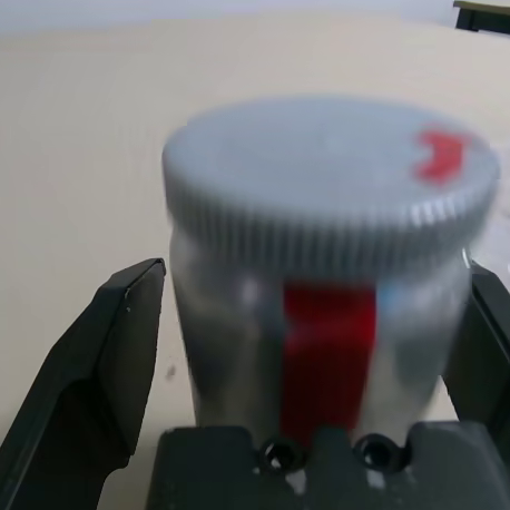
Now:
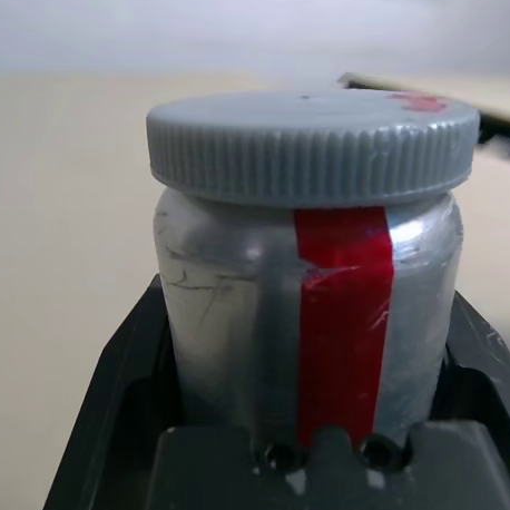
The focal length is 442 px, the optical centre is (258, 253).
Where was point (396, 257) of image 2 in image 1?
moved
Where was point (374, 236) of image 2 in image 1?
moved
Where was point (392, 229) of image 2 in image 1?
moved
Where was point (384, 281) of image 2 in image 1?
on the gripper
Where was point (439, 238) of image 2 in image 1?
moved
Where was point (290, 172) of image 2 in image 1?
moved
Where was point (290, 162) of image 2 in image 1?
moved
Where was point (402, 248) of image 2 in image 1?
moved
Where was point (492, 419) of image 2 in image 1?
on the gripper
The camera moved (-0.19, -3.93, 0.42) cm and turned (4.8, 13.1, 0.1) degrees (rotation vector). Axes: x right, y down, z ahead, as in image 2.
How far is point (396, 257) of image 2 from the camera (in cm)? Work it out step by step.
In image 1: it moved, so can't triangulate
Depth by eye ≈ 6.6 cm
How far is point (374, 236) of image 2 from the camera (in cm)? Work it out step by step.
In image 1: it moved, so can't triangulate
Depth by eye ≈ 6.5 cm
